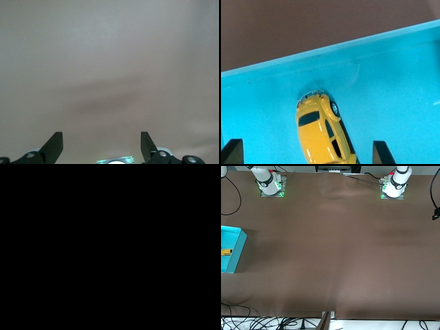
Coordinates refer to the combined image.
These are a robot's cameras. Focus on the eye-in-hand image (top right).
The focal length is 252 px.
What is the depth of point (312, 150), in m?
0.260
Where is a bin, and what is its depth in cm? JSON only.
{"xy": [312, 57], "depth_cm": 22.9}
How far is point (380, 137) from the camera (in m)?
0.269
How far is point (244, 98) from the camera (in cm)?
32.8
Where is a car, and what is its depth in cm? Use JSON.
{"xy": [328, 144], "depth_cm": 25.5}
